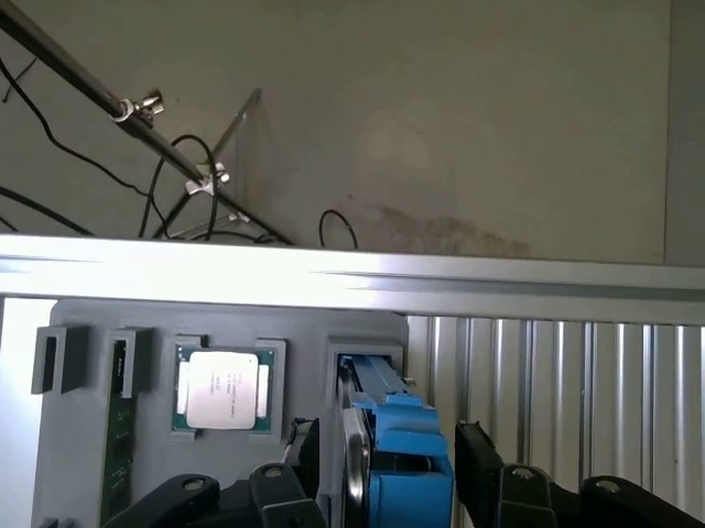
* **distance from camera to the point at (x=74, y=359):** 9.1 inches
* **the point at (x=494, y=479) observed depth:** 3.8 inches
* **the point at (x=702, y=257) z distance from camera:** 41.1 inches
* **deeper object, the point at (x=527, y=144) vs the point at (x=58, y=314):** the point at (x=527, y=144)
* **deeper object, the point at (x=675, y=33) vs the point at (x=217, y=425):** the point at (x=675, y=33)
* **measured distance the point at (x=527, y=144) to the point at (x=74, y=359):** 47.0 inches
